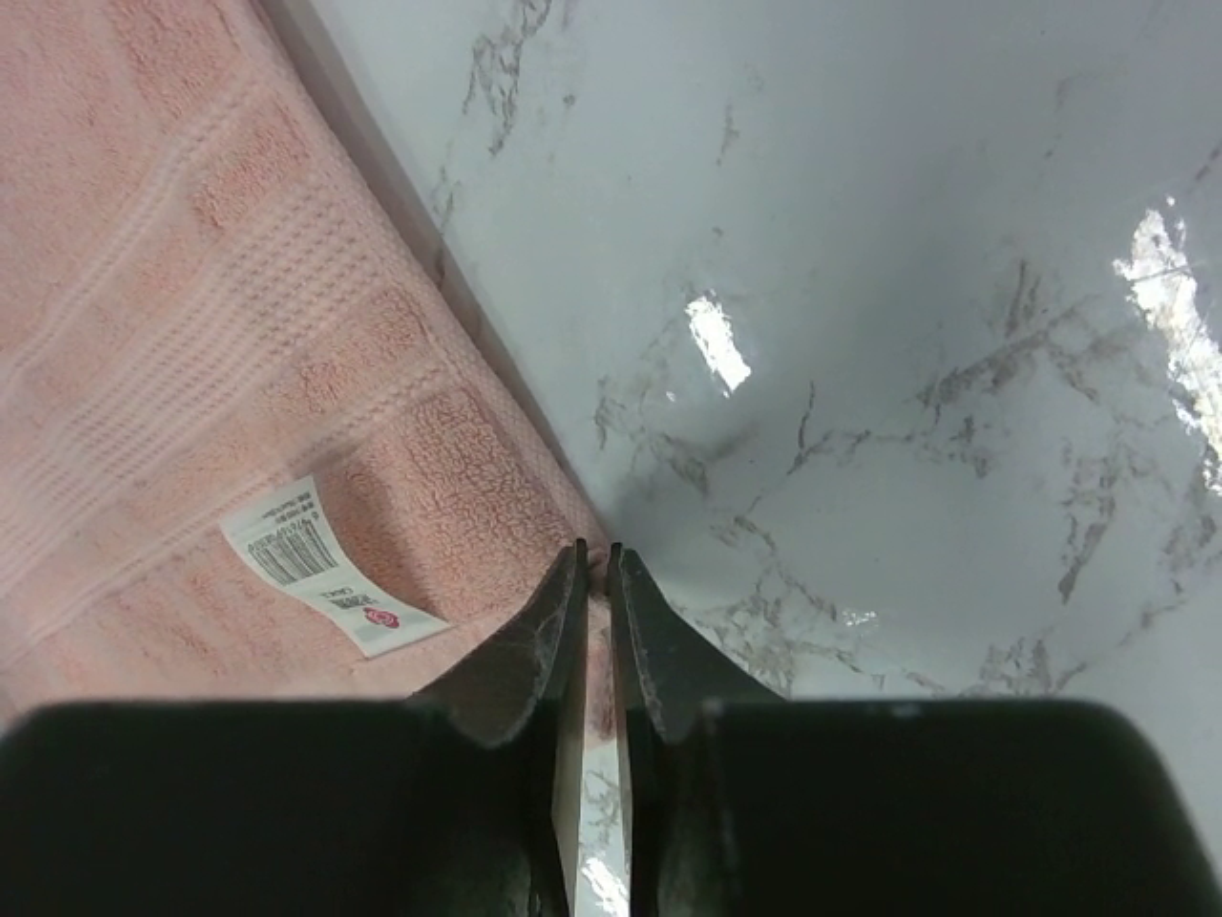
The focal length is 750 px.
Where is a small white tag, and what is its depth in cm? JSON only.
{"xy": [281, 535], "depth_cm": 16.9}
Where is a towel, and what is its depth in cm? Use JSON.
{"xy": [226, 333], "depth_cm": 17.3}
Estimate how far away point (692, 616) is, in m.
0.15
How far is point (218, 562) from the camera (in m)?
0.21
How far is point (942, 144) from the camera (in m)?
0.10
